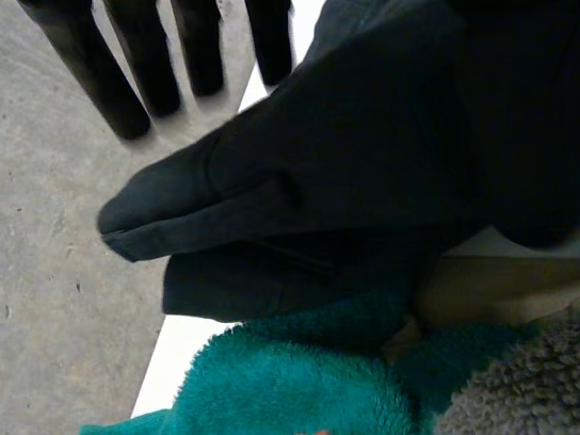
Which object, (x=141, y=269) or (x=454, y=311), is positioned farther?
(x=141, y=269)

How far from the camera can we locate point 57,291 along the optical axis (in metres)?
0.416

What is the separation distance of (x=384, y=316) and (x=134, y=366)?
375mm

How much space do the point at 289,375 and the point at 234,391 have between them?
21 mm

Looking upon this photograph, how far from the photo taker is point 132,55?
126 millimetres

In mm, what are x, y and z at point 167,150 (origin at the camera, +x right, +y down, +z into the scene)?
(-149, -81, 501)

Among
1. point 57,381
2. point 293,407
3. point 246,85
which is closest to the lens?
point 293,407

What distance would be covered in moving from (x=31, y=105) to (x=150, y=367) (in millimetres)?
306

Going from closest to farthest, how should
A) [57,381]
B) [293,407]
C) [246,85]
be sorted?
[293,407] → [57,381] → [246,85]

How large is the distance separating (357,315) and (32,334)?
0.377 meters

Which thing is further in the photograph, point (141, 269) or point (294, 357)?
point (141, 269)

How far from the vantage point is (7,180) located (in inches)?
15.83

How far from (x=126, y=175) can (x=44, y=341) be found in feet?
0.630

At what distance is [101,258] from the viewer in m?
0.444

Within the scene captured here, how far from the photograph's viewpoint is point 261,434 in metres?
0.130

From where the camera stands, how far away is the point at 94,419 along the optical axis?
1.376ft

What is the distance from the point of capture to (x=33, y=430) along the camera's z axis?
39.0 centimetres

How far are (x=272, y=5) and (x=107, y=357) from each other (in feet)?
1.353

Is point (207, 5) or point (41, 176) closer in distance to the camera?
point (207, 5)

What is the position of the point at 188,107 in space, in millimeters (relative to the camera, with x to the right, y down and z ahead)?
(-131, -141, 527)

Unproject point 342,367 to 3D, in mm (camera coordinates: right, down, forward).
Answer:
(16, 45, 129)

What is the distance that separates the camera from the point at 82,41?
0.106 m

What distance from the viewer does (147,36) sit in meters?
0.121
